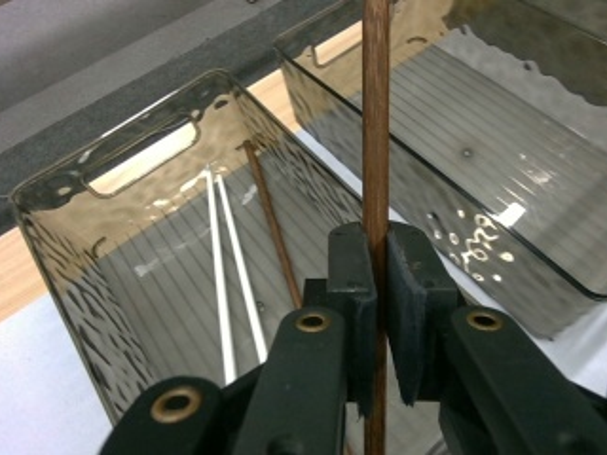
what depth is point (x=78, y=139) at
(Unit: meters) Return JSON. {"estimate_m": 1.468}
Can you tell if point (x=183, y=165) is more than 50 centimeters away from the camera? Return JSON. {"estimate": false}
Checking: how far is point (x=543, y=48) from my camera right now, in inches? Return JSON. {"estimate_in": 11.1}
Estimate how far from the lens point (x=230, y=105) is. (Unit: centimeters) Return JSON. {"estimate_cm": 30.6}
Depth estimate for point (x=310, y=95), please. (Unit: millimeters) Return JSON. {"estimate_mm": 295}
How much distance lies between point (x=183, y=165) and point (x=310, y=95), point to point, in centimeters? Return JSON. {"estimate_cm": 11.3}
